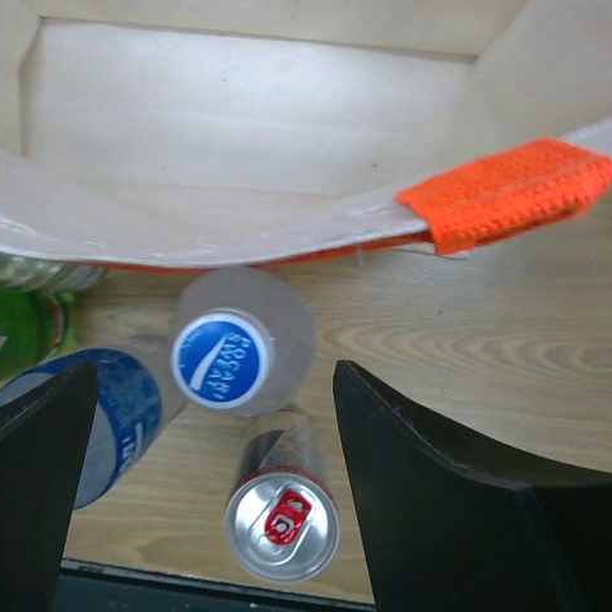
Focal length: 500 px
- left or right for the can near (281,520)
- right
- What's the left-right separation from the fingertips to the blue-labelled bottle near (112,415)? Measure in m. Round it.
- left: 0.04 meters
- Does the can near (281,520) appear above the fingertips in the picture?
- no
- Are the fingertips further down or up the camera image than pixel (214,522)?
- up
